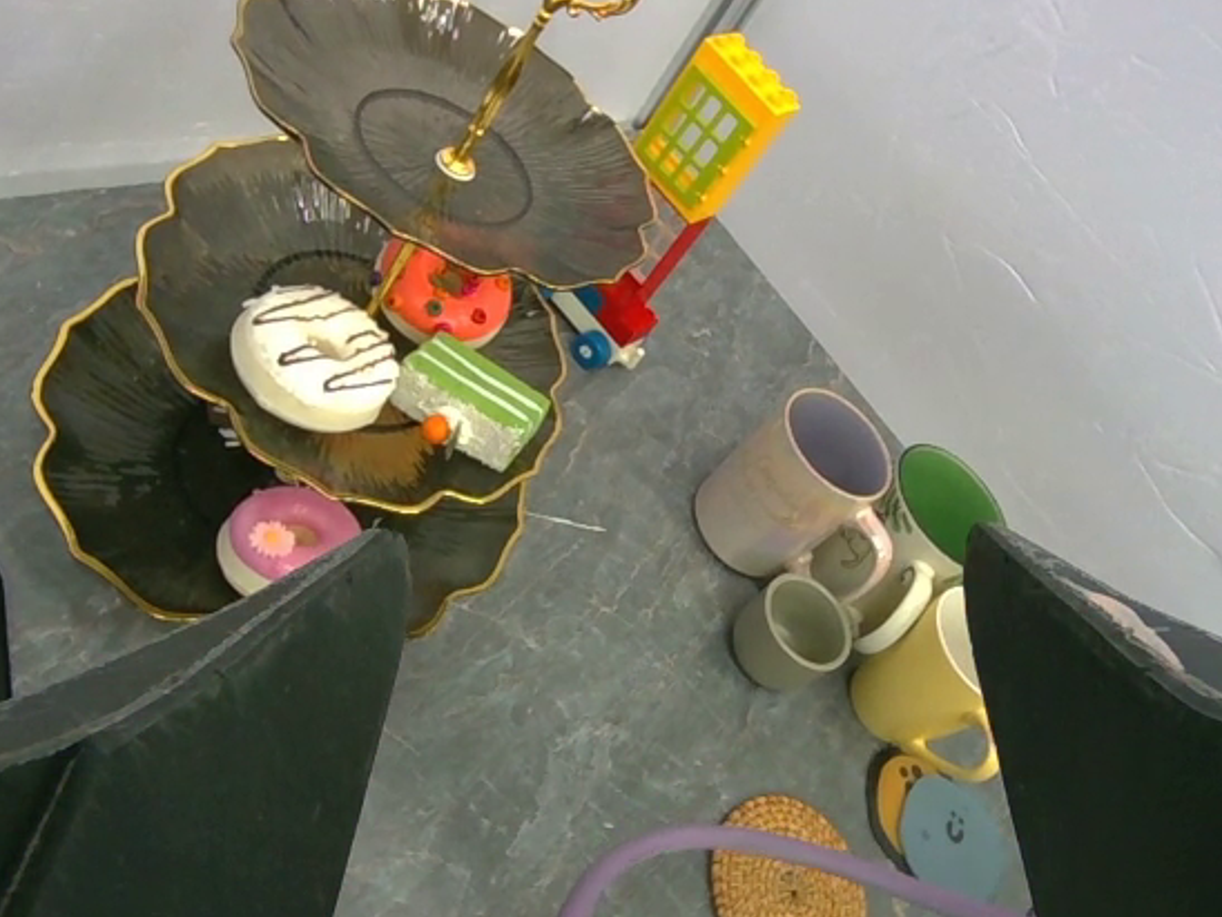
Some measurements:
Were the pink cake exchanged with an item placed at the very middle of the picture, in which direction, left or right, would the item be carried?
left
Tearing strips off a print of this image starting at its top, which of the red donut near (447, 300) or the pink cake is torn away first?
the red donut
